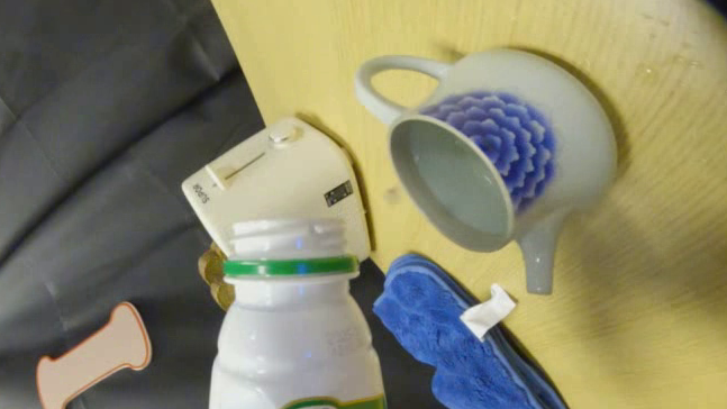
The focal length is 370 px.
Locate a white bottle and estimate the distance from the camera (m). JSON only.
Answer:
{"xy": [299, 400], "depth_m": 0.074}

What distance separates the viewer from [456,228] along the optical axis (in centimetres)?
14.0

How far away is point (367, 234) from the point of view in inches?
17.64

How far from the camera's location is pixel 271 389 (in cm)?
7.5

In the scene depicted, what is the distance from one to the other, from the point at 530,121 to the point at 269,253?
90 mm

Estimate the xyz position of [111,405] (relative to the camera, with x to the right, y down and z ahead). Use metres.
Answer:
(-0.390, 0.341, 0.373)

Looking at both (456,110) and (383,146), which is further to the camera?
(383,146)

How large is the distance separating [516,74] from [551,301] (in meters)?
0.178

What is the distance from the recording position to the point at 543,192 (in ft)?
0.338

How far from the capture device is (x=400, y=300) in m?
0.367

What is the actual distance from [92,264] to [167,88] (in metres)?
0.348

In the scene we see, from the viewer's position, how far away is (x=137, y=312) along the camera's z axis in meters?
0.467

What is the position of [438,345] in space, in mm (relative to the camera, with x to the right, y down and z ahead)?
(82, 157, 335)

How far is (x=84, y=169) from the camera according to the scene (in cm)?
42.4

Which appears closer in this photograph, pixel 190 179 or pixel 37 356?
pixel 190 179

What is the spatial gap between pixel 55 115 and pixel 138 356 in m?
0.484

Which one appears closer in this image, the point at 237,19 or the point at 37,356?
the point at 237,19

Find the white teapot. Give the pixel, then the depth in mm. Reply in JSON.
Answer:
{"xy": [490, 154], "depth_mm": 98}

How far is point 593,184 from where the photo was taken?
0.111 metres
